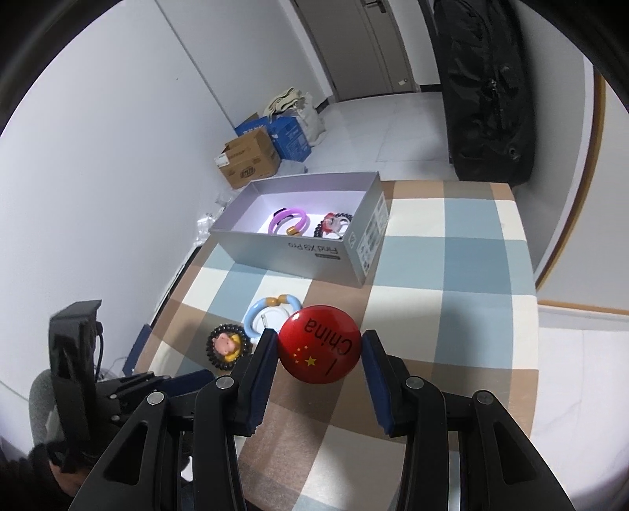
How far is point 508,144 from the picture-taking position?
26.0 cm

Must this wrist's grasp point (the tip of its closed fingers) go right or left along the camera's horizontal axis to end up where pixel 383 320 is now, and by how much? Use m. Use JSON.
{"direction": "right", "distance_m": 0.050}

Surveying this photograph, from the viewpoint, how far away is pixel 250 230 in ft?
1.05

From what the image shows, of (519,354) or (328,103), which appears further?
(328,103)

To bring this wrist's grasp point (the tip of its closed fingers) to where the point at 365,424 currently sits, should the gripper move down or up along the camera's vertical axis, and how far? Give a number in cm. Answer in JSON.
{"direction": "down", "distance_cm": 7.1}

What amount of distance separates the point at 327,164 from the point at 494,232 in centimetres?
121.2

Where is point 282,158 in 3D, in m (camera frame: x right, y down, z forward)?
(-0.220, -0.649, 1.250)

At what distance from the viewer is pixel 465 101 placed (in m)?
0.27

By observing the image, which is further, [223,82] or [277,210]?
[223,82]

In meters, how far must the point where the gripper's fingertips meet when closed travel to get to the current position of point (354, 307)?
0.09

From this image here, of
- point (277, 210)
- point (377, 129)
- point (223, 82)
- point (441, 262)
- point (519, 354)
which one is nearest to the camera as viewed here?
point (519, 354)

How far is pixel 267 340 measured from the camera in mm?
102

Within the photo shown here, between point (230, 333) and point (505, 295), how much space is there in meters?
0.26

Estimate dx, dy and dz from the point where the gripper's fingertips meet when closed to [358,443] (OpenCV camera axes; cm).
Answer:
(2.5, 8.4, 0.9)

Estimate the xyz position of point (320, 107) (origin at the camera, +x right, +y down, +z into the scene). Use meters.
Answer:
(0.000, -1.646, 2.006)

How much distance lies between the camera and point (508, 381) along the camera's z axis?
0.395 ft

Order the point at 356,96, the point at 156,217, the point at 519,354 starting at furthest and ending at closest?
the point at 356,96 → the point at 156,217 → the point at 519,354

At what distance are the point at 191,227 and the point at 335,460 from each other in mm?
1181

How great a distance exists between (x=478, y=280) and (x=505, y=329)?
0.164ft

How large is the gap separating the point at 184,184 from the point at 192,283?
0.92 m

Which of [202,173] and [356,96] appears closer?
[202,173]

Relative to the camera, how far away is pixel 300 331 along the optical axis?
10.9 centimetres

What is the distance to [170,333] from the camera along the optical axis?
0.28 m

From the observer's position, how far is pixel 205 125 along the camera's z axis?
1.00 m

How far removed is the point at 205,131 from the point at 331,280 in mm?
1251

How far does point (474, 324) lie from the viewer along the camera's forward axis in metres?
0.16

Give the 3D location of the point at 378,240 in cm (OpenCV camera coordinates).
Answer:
(5.8, -3.3, 23.9)
